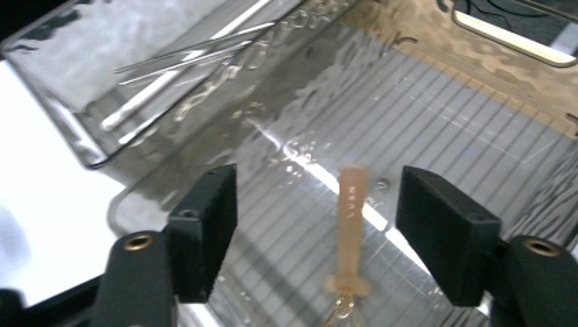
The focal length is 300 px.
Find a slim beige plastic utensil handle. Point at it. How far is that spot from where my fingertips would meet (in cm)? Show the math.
Where the fingertips would meet: at (312, 180), depth ≈ 11.2 cm
Slim beige plastic utensil handle: at (344, 282), depth ≈ 17.6 cm
Forward = object depth - fingertip depth = 17.6 - 11.2 = 6.4 cm
Right of the fingertips ≈ 2.4 cm
Down from the fingertips ≈ 6.5 cm
Distance = √(forward² + right² + down²) = √(6.4² + 2.4² + 6.5²) = 9.4 cm
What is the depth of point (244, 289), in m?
0.187
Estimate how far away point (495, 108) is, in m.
0.216
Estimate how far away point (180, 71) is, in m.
0.281
